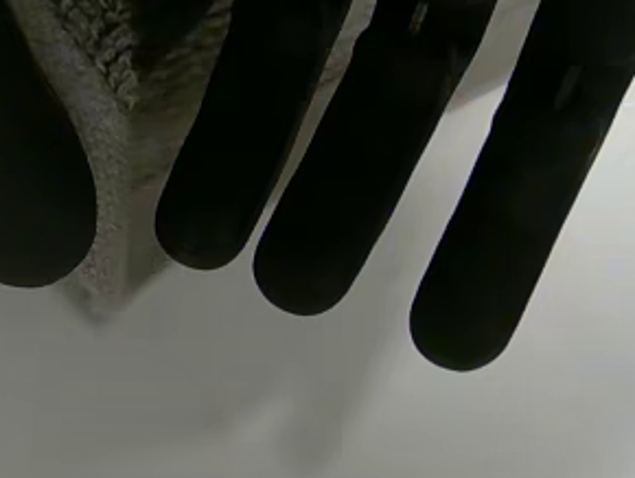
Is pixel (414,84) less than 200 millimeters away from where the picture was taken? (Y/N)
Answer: Y
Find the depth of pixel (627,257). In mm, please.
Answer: It's roughly 243 millimeters from the lens.
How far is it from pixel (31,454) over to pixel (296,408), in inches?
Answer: They're about 2.4 inches apart.
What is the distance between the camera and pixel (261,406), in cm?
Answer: Approximately 19.2 centimeters.
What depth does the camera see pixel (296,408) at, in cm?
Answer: Estimated at 19.5 centimeters.
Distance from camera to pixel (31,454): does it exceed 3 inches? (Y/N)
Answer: Y
